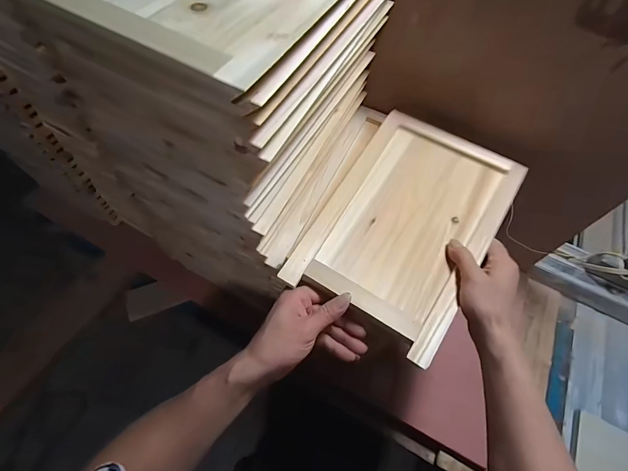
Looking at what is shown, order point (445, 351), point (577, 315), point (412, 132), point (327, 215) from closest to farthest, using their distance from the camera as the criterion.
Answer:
1. point (327, 215)
2. point (412, 132)
3. point (445, 351)
4. point (577, 315)

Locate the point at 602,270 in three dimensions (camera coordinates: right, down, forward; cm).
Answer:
(64.7, 7.8, 74.8)

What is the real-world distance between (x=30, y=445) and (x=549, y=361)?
2076mm

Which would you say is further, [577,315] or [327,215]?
[577,315]

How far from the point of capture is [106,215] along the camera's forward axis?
77.4 cm

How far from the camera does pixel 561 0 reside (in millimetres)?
619

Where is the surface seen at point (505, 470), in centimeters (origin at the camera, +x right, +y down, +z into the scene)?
(20.6, 25.3, 35.9)

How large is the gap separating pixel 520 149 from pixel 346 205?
0.462m

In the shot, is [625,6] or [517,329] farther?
[517,329]

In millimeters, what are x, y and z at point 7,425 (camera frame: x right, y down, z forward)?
(-1361, 842, 1480)

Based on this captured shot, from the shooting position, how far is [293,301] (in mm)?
403

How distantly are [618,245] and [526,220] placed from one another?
2.239 ft

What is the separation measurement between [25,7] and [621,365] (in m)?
1.178

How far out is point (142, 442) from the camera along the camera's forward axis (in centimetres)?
36.2

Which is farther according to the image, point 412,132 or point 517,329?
point 517,329

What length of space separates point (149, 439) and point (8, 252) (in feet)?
4.012

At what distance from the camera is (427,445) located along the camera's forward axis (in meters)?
0.660

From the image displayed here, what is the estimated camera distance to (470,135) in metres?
0.757

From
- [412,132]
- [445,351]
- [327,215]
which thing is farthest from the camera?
[445,351]

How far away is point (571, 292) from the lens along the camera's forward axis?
81.3 centimetres

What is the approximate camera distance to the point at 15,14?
314 mm

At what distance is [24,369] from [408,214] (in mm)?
799

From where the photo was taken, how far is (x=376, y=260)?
452mm
